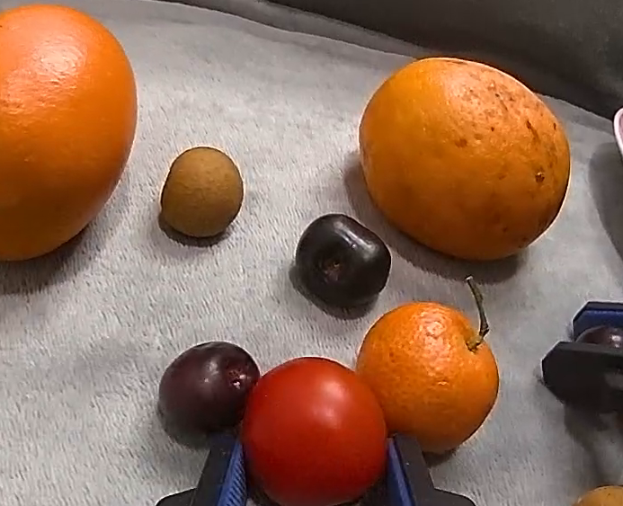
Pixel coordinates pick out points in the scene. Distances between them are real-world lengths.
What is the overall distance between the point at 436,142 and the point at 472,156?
1.1cm

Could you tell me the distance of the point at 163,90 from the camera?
0.670ft

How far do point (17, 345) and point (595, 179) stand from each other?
0.27 m

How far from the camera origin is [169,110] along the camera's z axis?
19.7 centimetres

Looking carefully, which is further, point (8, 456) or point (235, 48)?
point (235, 48)

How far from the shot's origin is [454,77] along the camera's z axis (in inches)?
6.40

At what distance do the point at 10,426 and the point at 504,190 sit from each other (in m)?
0.14

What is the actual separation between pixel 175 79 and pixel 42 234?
0.11 meters

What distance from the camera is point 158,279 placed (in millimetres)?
149

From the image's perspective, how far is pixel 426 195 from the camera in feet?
0.52

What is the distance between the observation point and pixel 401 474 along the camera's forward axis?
0.328ft

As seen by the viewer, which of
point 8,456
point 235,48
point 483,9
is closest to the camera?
point 8,456

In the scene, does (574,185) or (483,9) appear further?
(483,9)

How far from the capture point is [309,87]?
232mm

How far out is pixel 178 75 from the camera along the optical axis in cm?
21.3

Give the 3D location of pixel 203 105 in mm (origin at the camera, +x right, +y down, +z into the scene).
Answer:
(-41, -57, 204)

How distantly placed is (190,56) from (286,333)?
140 millimetres

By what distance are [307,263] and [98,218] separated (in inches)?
2.51

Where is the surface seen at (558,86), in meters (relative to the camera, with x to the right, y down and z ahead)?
(0.152, -0.106, 0.310)

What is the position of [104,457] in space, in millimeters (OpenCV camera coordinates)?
(-46, 44, 111)

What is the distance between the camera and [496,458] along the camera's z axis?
0.14m

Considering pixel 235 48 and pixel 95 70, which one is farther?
pixel 235 48

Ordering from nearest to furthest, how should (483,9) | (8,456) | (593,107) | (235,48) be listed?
(8,456), (235,48), (483,9), (593,107)
